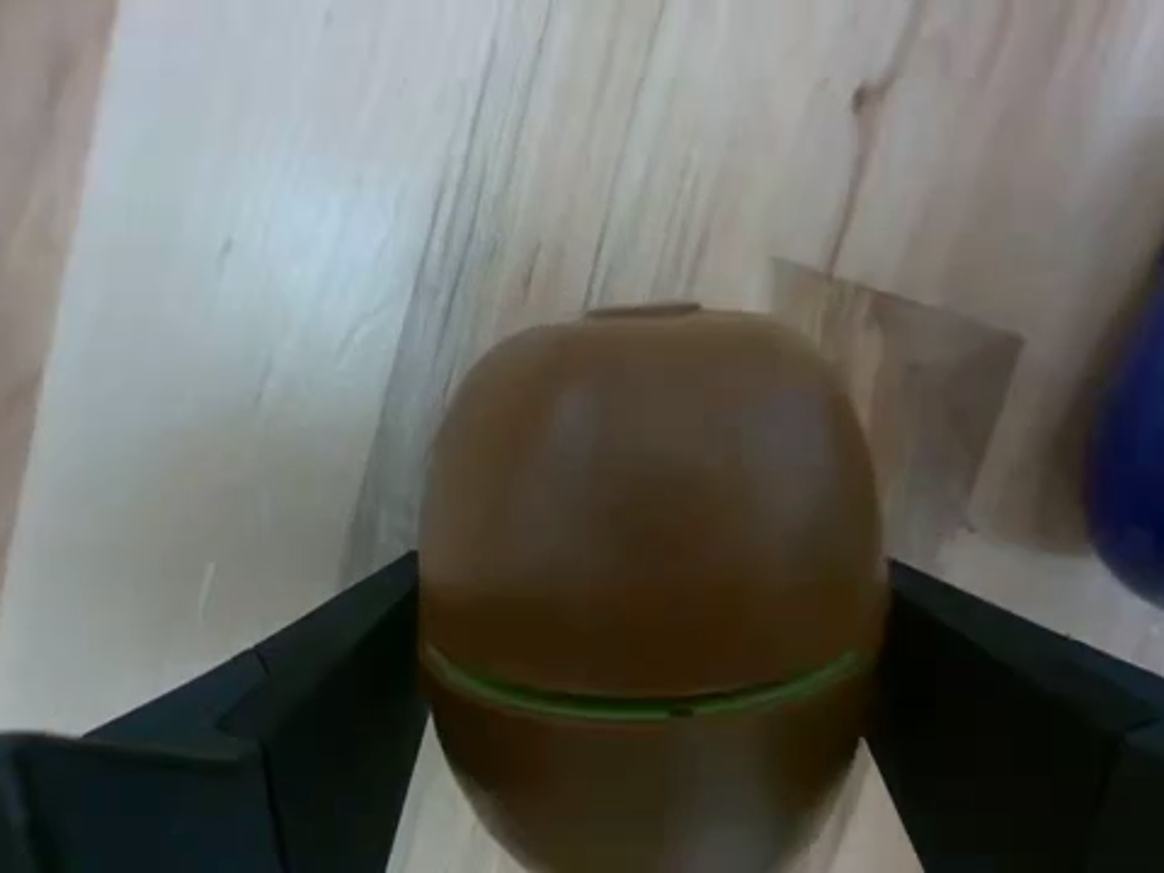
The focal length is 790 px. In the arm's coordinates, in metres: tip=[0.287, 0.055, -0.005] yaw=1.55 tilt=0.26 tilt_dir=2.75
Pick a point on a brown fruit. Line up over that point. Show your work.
Brown fruit: pixel (648, 571)
Going straight down, the gripper lands at: (628, 581)
Error right in the picture: about -0.004 m
Error up in the picture: about 0.012 m
Picture right, in the arm's axes = (cos(yaw), sin(yaw)) = (cos(1.55), sin(1.55)) = (0.021, 1.000)
Picture up, in the arm's axes = (-sin(yaw), cos(yaw)) = (-1.000, 0.021)
Move = error right * picture right + error up * picture up = -0.004 * (0.021, 1.000) + 0.012 * (-1.000, 0.021) = (-0.012, -0.004) m
New position = tip + move = (0.287, 0.055) + (-0.012, -0.004) = (0.275, 0.051) m
Distance to move = sqrt((-0.012)^2 + (-0.004)^2) = 0.013 m
Lined up before moving (within 0.02 m)? 0.013 < 0.02, so yes
